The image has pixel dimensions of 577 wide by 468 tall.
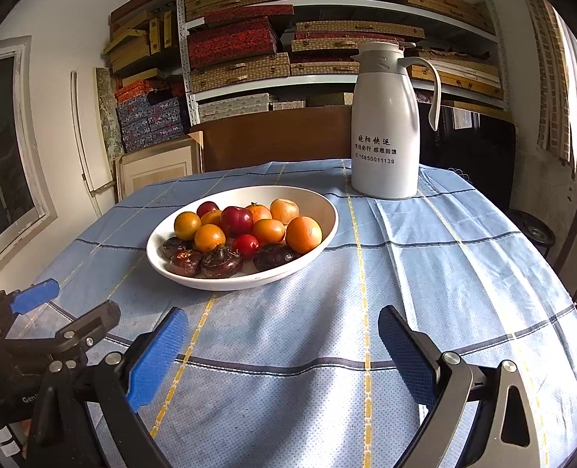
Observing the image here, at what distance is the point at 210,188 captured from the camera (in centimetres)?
54.8

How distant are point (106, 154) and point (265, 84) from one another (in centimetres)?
109.0

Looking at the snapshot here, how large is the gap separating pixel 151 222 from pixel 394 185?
471 millimetres

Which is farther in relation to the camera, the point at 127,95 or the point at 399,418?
the point at 127,95

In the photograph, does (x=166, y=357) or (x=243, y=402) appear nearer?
(x=166, y=357)

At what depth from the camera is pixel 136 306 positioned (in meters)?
0.23

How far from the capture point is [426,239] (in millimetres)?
287

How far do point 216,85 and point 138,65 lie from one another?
67.7cm

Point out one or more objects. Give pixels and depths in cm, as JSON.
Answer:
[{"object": "white bowl", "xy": [321, 206], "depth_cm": 33.8}, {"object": "white thermos jug", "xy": [387, 120], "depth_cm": 34.7}]

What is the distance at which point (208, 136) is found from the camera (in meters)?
1.17

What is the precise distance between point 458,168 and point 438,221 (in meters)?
1.05

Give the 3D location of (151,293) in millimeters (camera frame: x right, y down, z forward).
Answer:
(-165, 71, 247)

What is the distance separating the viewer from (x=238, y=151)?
1.19m

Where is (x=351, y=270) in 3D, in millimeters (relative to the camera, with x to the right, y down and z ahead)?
(69, 40, 255)

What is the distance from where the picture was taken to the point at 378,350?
0.17 meters

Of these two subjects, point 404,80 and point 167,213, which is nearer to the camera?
point 404,80

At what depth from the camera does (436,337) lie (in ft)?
0.54

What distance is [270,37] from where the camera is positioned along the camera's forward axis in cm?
82.9
